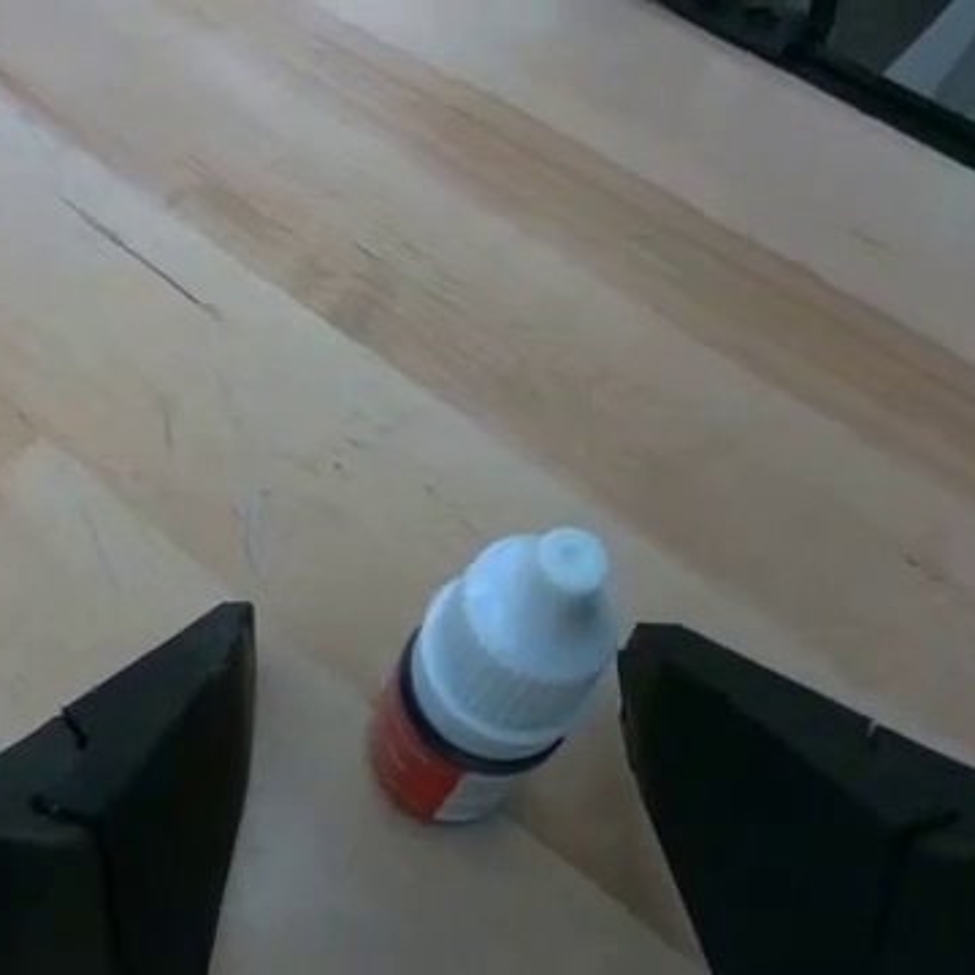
What distance is the bottle from the camera at in cm? Roughly is fine. Answer: 6 cm.
